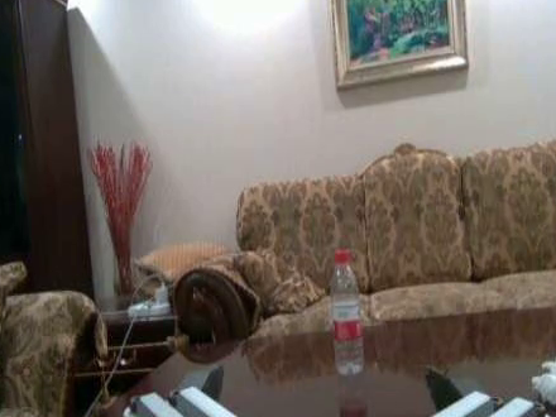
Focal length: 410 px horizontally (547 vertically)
Input: distance from camera to the point at (20, 17), in m? Leave out the unit.
Output: 2.50
Input: For this photo, is the bottle at (345, 331) or the point at (15, 325) closer to the camera?
Output: bottle at (345, 331)
Input: Given 6 meters, is the point at (265, 8) nearer the camera than that? (yes/no)
Output: yes
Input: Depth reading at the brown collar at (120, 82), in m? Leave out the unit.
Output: brown collar not found
